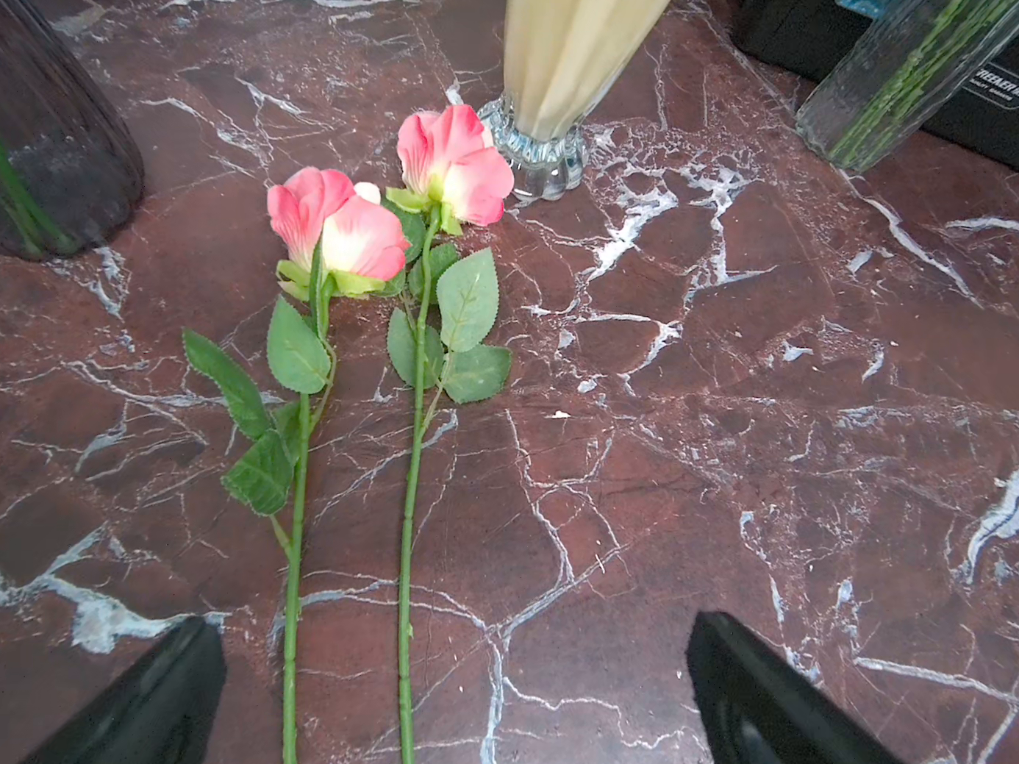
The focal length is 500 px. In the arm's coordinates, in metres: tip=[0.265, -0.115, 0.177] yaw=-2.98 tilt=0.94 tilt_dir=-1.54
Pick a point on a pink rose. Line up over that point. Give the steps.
Pink rose: pixel (453, 167)
Spot straight below the gripper: (395, 622)
Offset right in the picture ≈ 0.020 m
Offset up in the picture ≈ 0.236 m
Picture right, in the arm's axes = (cos(yaw), sin(yaw)) = (cos(-2.98), sin(-2.98)) = (-0.987, -0.161)
Picture up, in the arm's axes = (-sin(yaw), cos(yaw)) = (0.161, -0.987)
Move = offset right × picture right + offset up × picture up = 0.020 × (-0.987, -0.161) + 0.236 × (0.161, -0.987) = (0.018, -0.236) m
Target = tip + move = (0.265, -0.115) + (0.018, -0.236) = (0.283, -0.351) m
Distance to move = √(0.018² + (-0.236)²) = 0.237 m
Lined up before the move (within 0.02 m)? 0.237 ≥ 0.02, so no
